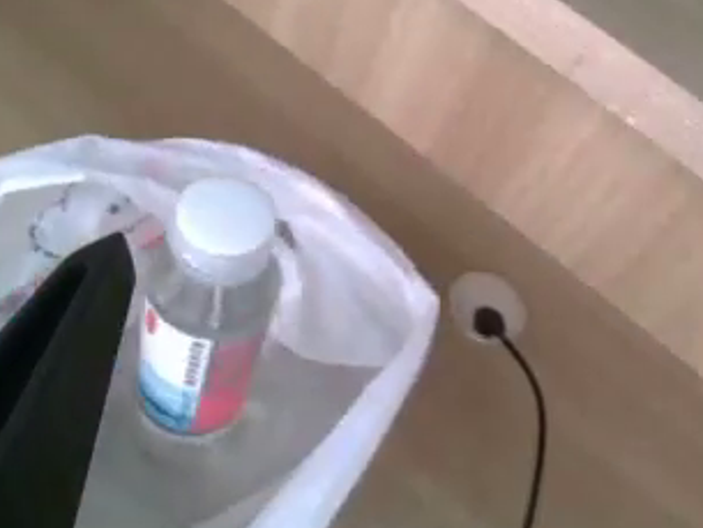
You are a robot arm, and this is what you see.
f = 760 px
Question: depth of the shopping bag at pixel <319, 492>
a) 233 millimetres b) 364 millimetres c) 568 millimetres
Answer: b

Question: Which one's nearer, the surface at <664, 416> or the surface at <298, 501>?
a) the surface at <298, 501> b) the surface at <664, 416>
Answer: a

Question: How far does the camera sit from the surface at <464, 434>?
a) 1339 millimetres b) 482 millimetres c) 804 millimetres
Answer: b

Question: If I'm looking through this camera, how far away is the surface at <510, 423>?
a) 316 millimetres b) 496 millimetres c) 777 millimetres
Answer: b

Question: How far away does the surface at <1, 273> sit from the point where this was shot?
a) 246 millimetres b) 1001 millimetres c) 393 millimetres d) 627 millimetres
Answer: c

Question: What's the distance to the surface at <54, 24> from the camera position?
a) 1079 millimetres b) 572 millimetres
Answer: b

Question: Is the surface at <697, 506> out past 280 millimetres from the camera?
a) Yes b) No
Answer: a

